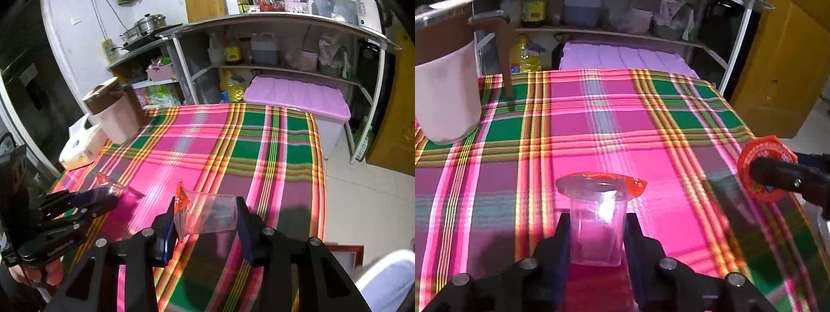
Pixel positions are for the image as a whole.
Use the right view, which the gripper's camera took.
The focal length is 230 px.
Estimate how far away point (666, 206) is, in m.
0.178
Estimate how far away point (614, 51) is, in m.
0.890
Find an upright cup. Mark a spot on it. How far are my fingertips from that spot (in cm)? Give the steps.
Where the fingertips would meet: pixel (599, 220), depth ≈ 13.1 cm
Upright cup: pixel (598, 227), depth ≈ 11.2 cm
Ahead = object depth − fingertip depth = 11.2 − 13.1 = -1.9 cm
Right of the fingertips ≈ 0.0 cm
Down from the fingertips ≈ -0.1 cm
Total distance = √(ahead² + right² + down²) = √((-1.9)² + 0.0² + (-0.1)²) = 1.9 cm
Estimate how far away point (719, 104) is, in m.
0.303
